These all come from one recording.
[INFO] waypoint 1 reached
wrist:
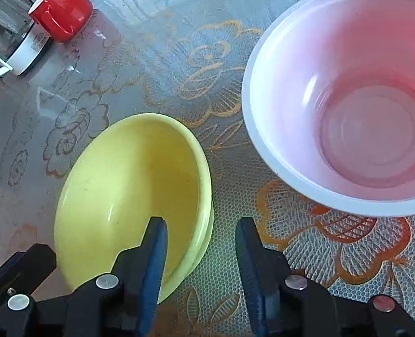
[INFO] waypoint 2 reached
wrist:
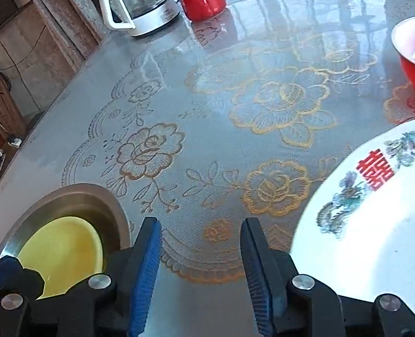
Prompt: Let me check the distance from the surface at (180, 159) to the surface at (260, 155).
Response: 8.6 cm

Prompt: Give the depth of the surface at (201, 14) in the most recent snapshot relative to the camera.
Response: 53.7 cm

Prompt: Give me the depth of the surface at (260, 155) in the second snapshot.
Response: 26.8 cm

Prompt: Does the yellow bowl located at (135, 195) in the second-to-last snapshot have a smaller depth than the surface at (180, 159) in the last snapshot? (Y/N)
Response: Y

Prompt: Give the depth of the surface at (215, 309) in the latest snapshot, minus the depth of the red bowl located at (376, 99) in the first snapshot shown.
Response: 4.8 cm

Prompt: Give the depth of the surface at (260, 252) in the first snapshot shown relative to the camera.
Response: 9.7 cm

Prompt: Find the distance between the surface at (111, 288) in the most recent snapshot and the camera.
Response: 7.7 cm

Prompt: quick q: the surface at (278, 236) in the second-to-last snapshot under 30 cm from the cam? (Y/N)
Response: Y

